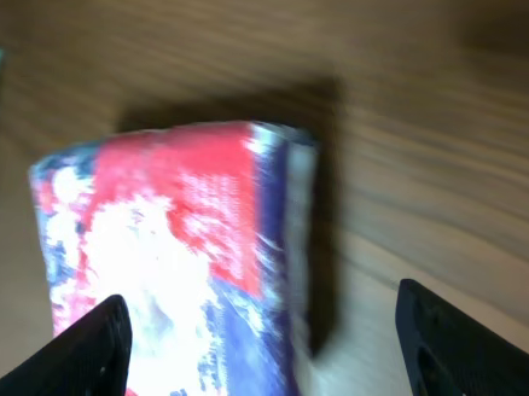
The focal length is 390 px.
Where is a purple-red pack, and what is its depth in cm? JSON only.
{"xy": [173, 207], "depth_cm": 15.6}
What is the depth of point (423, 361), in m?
0.08
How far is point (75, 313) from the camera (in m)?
0.18
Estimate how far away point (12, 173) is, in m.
0.26
